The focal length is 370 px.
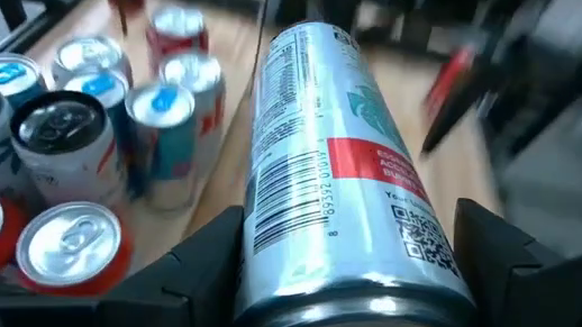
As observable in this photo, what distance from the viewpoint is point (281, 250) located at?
7.6cm

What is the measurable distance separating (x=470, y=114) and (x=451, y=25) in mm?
473

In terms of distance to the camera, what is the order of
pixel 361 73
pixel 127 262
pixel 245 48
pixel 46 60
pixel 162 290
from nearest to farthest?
pixel 162 290 < pixel 361 73 < pixel 127 262 < pixel 46 60 < pixel 245 48

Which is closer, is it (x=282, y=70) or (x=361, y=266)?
(x=361, y=266)

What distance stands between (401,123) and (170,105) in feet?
1.39

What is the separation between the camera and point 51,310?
0.04m

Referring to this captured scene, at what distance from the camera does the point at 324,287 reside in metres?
0.07

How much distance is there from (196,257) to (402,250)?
0.135 feet

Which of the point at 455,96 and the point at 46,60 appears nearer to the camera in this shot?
the point at 455,96

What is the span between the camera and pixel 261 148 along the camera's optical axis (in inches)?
4.43

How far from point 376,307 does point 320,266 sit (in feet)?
0.04

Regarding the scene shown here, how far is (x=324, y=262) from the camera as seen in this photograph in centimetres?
7.0

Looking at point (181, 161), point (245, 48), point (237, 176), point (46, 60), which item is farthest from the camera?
point (245, 48)

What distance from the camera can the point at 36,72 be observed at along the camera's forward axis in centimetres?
27.6

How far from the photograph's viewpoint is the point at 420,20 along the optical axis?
9.48 inches

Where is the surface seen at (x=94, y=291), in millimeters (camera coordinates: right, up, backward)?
(-114, -74, -209)

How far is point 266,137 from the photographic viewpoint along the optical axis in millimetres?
115

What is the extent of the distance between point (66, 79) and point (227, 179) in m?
0.22

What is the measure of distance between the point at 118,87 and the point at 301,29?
182 millimetres

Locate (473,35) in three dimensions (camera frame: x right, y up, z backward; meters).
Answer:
(0.119, 0.084, -0.236)

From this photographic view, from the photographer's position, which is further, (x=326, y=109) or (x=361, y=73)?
(x=361, y=73)

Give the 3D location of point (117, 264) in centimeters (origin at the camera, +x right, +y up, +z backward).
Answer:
(-10.4, -6.0, -21.7)

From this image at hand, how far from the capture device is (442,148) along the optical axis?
0.58 meters
